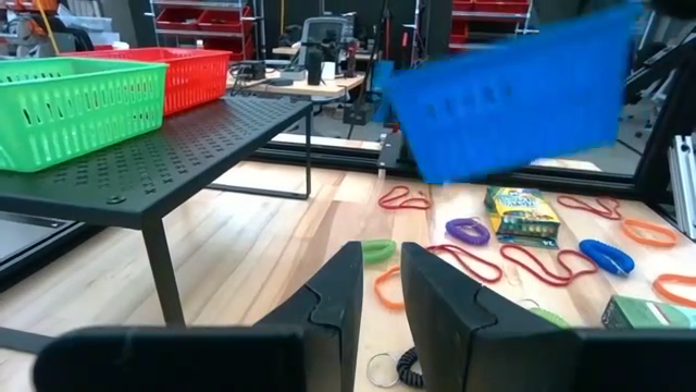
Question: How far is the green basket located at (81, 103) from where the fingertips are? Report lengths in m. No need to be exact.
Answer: My estimate: 0.26m.

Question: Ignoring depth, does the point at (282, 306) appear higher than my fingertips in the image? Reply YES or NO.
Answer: NO.

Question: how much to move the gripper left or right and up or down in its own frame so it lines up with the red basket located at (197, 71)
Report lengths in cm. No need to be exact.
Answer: It's 18cm to the left and 6cm up.

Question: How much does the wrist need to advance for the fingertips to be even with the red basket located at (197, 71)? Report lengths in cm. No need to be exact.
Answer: 31cm or so.

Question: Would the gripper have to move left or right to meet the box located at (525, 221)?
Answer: Right, that's it.

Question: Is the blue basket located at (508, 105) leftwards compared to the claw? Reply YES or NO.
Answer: NO

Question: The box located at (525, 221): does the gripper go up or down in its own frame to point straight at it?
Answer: Move down.

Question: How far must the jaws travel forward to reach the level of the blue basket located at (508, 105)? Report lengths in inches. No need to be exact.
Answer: Estimated 3in.

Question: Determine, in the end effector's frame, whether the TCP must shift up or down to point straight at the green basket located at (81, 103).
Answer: Move the gripper up.

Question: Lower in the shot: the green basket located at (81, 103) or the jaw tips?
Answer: The jaw tips are lower in the shot.

